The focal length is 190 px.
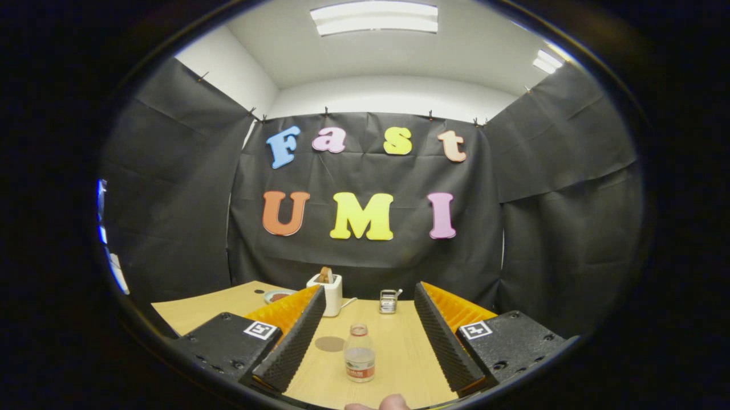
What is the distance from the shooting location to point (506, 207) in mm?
959

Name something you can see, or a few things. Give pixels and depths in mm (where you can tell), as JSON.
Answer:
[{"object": "small metal rack", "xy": [388, 301], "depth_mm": 702}, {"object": "brown coaster", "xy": [330, 344], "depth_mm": 411}, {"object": "bottle", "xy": [360, 353]}, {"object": "table", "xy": [399, 353]}, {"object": "white cup", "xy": [329, 293], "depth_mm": 615}]

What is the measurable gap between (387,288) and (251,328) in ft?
3.17

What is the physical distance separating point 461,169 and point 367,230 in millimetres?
758

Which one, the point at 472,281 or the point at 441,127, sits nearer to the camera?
the point at 472,281

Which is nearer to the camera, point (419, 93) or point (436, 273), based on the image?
point (436, 273)

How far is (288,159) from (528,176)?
61.96 inches

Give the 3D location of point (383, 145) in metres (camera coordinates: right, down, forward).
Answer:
(0.089, -0.521, 1.196)

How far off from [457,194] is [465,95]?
66.67 inches

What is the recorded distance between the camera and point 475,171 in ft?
3.58

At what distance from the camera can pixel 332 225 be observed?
1.03 metres

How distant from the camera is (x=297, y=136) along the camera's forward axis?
49.98 inches

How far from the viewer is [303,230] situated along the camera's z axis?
102.9 cm

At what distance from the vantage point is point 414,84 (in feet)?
5.58

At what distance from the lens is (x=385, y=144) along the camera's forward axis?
1198 millimetres

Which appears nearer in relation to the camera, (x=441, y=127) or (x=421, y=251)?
(x=421, y=251)

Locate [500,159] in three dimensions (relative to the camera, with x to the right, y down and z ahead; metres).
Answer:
(0.905, -0.420, 1.023)

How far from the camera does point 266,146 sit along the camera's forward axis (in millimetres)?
1264
